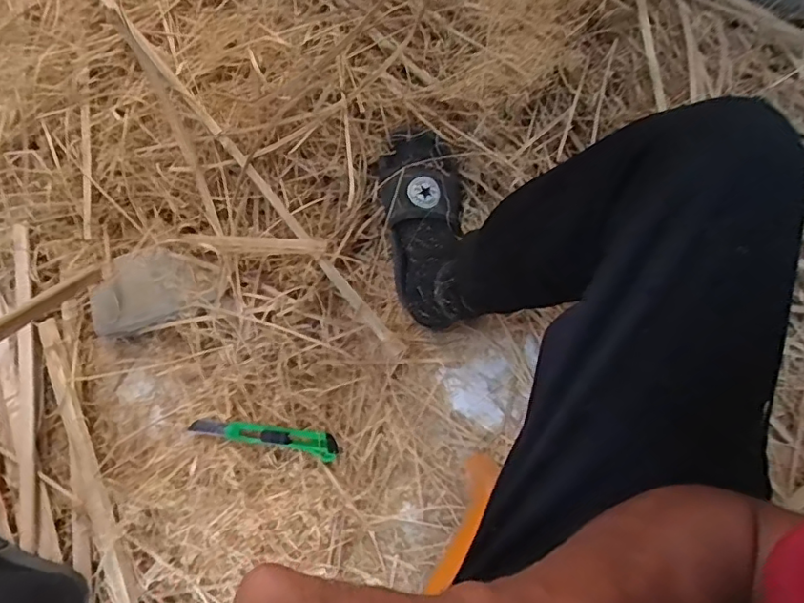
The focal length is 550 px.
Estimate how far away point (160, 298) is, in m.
0.752
